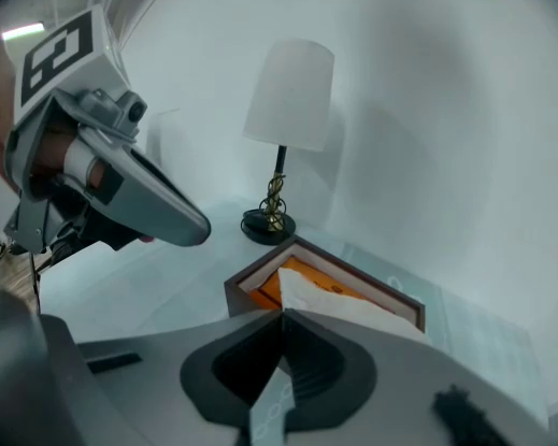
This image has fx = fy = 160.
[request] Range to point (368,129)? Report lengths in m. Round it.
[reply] Roughly 0.29 m.
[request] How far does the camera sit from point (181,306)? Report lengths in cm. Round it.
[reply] I'd say 21 cm.
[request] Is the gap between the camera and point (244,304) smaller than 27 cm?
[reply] yep
